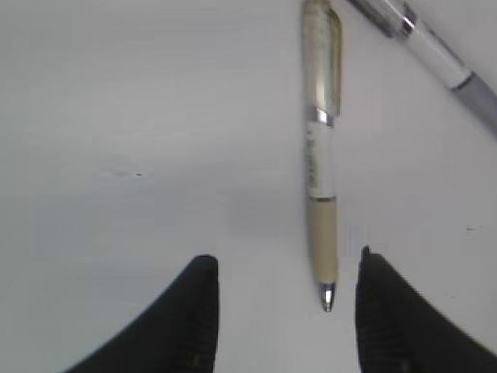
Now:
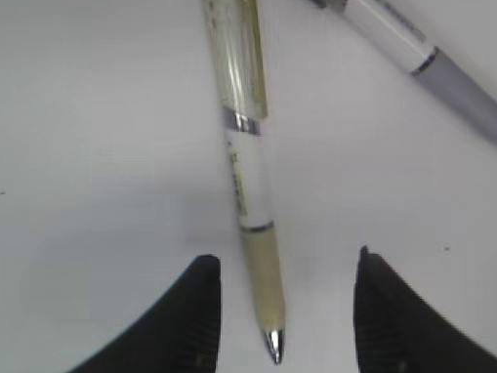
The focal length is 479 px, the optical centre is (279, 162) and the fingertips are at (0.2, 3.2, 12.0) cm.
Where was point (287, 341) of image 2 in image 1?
[337, 292]
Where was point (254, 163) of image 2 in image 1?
[327, 148]
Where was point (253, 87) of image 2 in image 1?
[332, 92]
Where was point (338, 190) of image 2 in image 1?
[387, 177]
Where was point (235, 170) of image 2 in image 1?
[311, 152]
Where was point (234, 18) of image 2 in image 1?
[326, 41]
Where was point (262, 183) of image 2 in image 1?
[332, 164]
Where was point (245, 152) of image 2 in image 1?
[321, 139]
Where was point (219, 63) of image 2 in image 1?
[310, 73]
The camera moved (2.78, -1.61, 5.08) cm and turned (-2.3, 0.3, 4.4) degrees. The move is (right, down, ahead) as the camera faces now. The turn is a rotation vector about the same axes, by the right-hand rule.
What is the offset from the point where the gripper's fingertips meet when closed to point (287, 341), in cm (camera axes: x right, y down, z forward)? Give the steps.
In image 1: (337, 292)
Lens distortion: small
With the camera's turn undone = (337, 292) rotated by (2.3, -0.3, -4.4) degrees = (343, 267)
Shift in y = 267 − 341 = -74 px
Pixels from centre = 267 − 162 = 105 px
Depth = (focal length × move down − pixels from centre × move ahead) / shift = (479 × (-1.61) − 105 × 5.08) / (-74) = (-771.19 − 533.4) / (-74) = -1304.59 / (-74) = 17.6 cm
Right of the camera = (x − centre x) × depth / focal length = (287 − 279) × 17.6 / 479 = 0.3 cm
Down from the camera = (y − centre y) × depth / focal length = (341 − 162) × 17.6 / 479 = 6.6 cm
Offset = (right, down, depth) − fingertips = (0.3, 6.6, 17.6) − (0.2, 3.2, 12.0) = (0.1, 3.4, 5.6) cm
Would closing now pinch that exact spot? no
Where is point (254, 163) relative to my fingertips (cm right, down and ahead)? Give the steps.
In image 1: (327, 148)
Lens distortion: small
With the camera's turn undone = (327, 148) rotated by (2.3, -0.3, -4.4) degrees = (323, 125)
Shift in x = 323 − 254 = 69 px
Pixels from centre = 323 − 279 = 44 px
Depth = (focal length × move right − pixels from centre × move ahead) / shift = (479 × 2.78 − 44 × 5.08) / 69 = (1331.62 − 223.52) / 69 = 1108.1 / 69 = 16.1 cm
Right of the camera = (x − centre x) × depth / focal length = (254 − 279) × 16.1 / 479 = -0.8 cm
Down from the camera = (y − centre y) × depth / focal length = (163 − 162) × 16.1 / 479 = 0.0 cm
Offset = (right, down, depth) − fingertips = (-0.8, 0.0, 16.1) − (0.2, 3.2, 12.0) = (-1.0, -3.2, 4.1) cm
Would closing now pinch that exact spot? no
